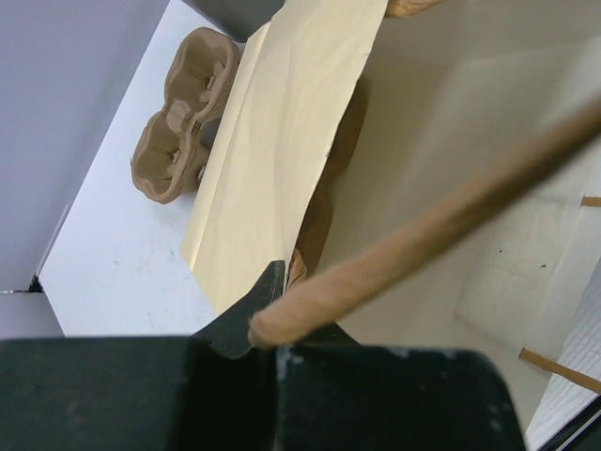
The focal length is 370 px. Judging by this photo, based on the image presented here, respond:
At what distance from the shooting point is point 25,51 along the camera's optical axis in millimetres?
523

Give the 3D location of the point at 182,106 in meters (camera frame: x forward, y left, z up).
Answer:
(0.443, 0.140, 0.148)

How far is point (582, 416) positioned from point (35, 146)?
77.3cm

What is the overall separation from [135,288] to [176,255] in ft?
0.331

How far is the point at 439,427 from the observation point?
2.8 centimetres

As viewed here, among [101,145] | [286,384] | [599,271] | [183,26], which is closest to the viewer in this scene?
[286,384]

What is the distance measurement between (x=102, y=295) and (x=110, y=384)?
642 mm

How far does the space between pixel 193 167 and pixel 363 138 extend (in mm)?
233

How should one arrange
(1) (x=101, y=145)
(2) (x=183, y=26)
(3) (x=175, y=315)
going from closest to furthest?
(3) (x=175, y=315), (2) (x=183, y=26), (1) (x=101, y=145)

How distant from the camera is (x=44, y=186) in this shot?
65.7 centimetres

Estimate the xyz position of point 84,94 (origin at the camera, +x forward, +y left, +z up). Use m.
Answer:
(0.608, 0.357, 0.225)

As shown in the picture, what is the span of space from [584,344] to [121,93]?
700 millimetres

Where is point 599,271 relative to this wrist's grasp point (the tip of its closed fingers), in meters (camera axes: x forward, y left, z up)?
(0.103, -0.213, -0.011)

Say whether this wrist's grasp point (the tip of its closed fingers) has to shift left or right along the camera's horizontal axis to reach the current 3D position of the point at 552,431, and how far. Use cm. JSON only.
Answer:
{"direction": "right", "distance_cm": 18.5}

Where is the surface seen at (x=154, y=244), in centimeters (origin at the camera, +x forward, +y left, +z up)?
(53.0, 20.7, -2.2)

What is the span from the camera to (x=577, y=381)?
0.832 ft

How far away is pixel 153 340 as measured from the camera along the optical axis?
0.111 ft

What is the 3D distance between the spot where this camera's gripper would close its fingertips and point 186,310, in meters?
0.368

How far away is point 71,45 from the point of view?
0.555 metres

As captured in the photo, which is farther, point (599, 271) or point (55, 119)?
point (55, 119)

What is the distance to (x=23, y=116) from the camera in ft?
1.869

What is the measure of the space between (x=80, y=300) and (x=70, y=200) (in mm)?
193

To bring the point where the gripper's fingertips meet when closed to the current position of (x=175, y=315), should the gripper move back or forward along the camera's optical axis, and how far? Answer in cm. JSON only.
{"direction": "forward", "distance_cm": 34.0}

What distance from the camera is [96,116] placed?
640mm

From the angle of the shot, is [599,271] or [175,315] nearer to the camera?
[599,271]

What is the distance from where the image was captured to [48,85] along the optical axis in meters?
0.565

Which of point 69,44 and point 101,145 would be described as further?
point 101,145
